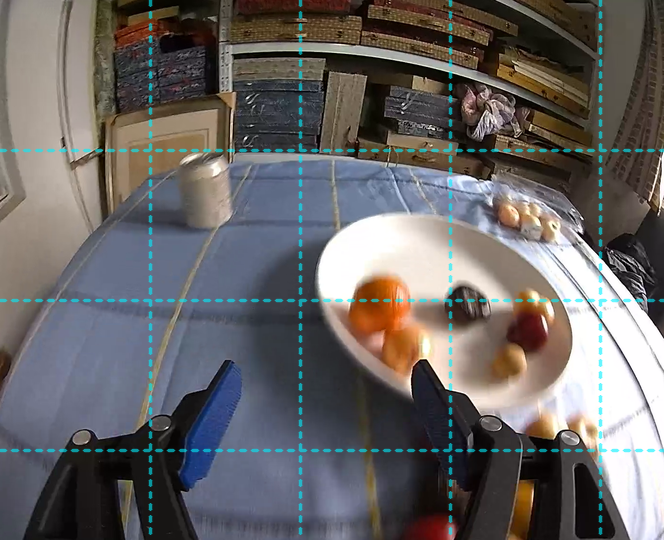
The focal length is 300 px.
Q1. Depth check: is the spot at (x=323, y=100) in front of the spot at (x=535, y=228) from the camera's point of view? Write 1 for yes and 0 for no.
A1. 0

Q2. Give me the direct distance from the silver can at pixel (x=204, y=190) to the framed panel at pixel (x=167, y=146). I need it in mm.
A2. 1024 millimeters

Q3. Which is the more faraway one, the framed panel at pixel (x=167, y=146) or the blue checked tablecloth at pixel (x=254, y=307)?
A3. the framed panel

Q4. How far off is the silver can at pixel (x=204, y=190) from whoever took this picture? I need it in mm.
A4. 320 millimeters

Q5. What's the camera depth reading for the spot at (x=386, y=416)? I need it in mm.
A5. 186 millimeters

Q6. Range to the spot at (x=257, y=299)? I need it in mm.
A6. 265 millimeters

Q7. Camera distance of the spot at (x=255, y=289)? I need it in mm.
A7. 275 millimeters

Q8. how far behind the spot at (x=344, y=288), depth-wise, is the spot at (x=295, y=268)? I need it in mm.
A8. 45 millimeters

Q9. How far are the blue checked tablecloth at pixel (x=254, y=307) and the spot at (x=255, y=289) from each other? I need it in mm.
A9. 24 millimeters

